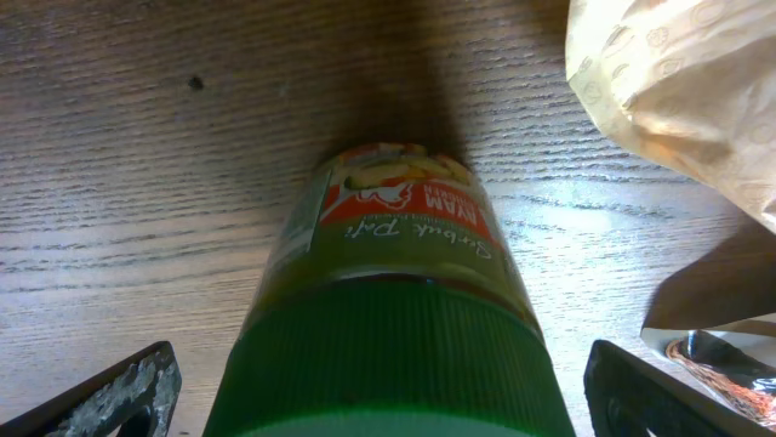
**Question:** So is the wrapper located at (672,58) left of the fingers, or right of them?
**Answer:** right

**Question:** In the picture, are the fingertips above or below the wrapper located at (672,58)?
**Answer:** below

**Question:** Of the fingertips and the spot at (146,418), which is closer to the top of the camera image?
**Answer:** the fingertips

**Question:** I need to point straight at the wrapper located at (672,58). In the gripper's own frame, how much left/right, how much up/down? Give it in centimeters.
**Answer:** right by 6.1, up by 6.7

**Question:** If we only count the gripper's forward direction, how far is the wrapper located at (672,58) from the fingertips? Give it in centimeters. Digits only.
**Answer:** 1.8

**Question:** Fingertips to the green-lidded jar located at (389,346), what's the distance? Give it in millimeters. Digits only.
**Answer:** 44

